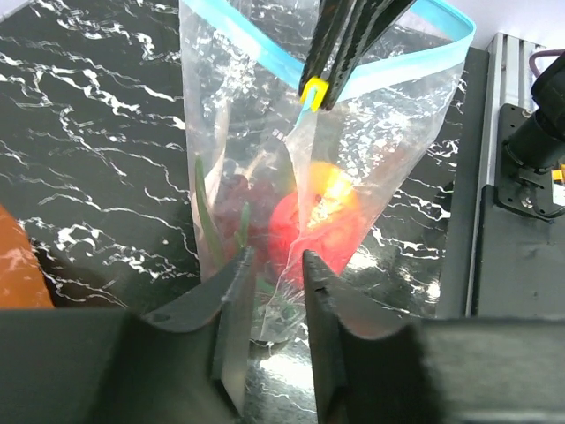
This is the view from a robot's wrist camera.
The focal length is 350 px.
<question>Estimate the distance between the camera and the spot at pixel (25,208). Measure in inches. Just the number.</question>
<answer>14.4</answer>
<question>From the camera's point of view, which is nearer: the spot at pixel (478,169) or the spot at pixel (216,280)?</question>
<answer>spot at pixel (216,280)</answer>
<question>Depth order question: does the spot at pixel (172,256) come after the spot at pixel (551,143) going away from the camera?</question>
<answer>No</answer>
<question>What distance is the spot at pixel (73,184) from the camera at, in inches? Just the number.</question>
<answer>15.2</answer>
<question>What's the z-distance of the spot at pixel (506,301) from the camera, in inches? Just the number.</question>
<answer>14.3</answer>
